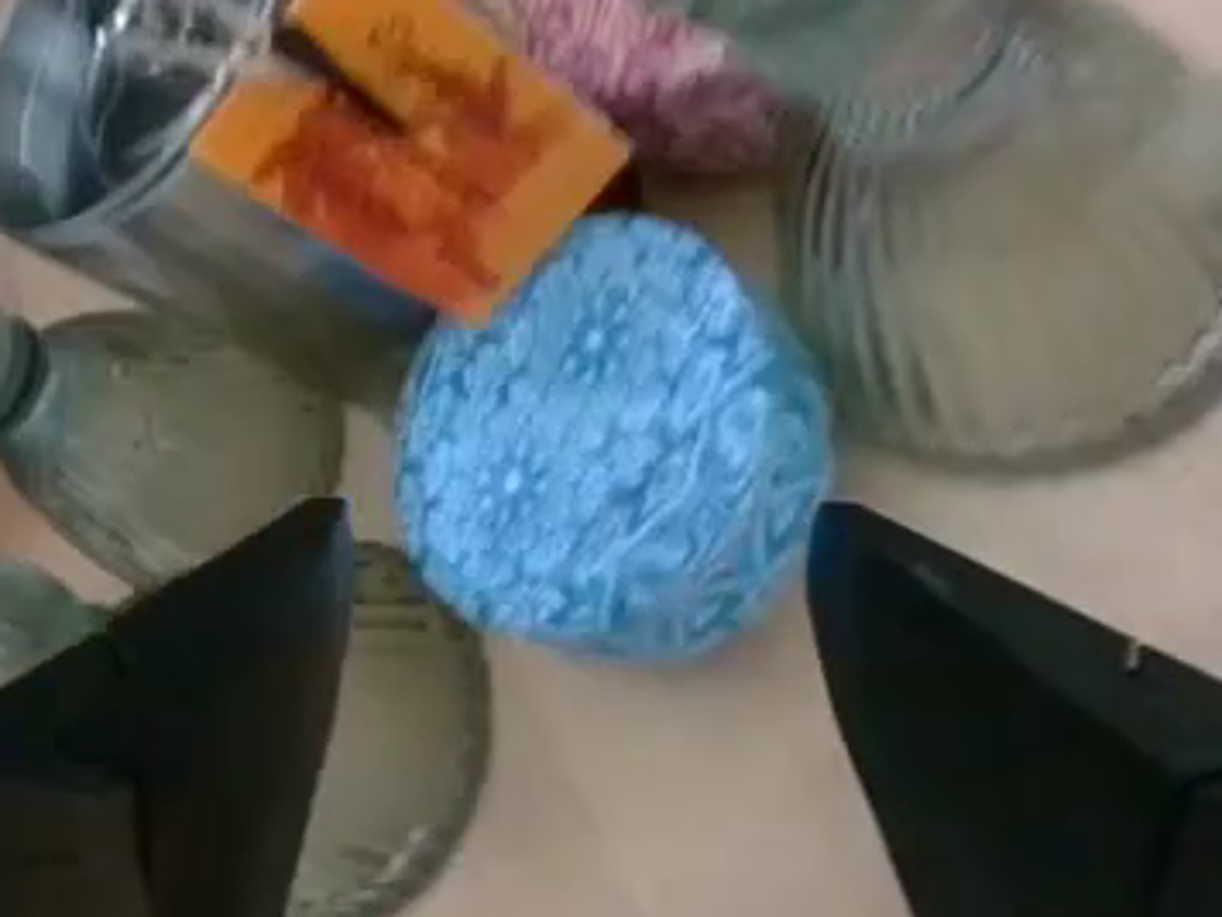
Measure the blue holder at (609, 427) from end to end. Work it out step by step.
True size ≈ 6.0 cm
Edge pixels: (439, 593), (784, 336)
Size in the image = √((784 - 439)² + (593 - 336)²) = 430 px
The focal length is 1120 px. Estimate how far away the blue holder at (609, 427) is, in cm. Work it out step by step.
Distance from the camera = focal length × true size / size in the image = 1120 × 6.0 / 430 = 15.6 cm
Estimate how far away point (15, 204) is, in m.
0.169
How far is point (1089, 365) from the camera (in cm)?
14.6
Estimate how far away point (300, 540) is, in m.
0.093
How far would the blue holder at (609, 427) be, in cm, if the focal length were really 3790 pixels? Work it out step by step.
Distance from the camera = focal length × true size / size in the image = 3790 × 6.0 / 430 = 52.9 cm
